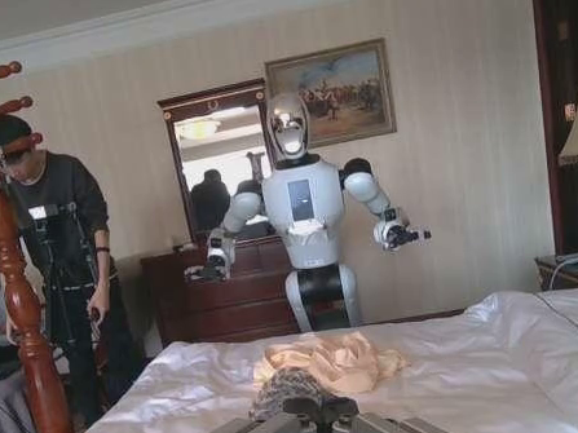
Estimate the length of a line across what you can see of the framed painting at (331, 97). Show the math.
Physical size ≈ 61.9 cm
Endpoints: (322, 50), (340, 143)
Apparent size = sqrt((340 - 322)^2 + (143 - 50)^2) = 95 px
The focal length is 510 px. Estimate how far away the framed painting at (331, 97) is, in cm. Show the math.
Depth = focal length * physical size / apparent size = 510 * 61.9 / 95 = 332.3 cm
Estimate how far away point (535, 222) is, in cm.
347.8
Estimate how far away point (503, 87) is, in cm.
333.8
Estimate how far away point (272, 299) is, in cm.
327.2
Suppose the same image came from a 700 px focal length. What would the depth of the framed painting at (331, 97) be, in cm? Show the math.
Depth = focal length * physical size / apparent size = 700 * 61.9 / 95 = 456.1 cm
